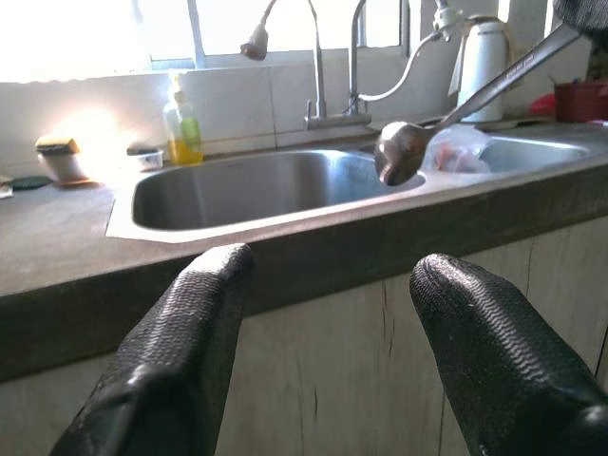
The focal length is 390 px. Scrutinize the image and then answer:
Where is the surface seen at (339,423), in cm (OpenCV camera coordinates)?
(4.8, 28.7, 56.1)

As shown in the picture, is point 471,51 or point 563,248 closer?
point 563,248

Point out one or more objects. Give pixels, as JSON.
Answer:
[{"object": "metal spoon", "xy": [399, 153]}]

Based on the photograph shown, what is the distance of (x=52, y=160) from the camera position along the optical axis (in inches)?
27.76

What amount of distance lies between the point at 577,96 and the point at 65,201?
1221 millimetres

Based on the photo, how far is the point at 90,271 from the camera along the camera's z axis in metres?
0.353

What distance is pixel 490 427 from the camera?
0.065m

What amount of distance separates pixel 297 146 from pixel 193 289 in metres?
0.907

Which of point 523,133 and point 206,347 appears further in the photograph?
point 523,133

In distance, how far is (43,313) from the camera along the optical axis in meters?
0.339

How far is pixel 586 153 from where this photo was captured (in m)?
0.687

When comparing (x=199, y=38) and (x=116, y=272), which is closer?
(x=116, y=272)

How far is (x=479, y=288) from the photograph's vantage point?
0.077m

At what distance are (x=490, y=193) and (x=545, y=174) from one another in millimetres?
116

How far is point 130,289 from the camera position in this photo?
36.2 centimetres

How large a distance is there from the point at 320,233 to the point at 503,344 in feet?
1.162

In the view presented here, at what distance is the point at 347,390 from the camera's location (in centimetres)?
54.4

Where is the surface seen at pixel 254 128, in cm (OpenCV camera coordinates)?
(-12.7, -23.6, 93.7)
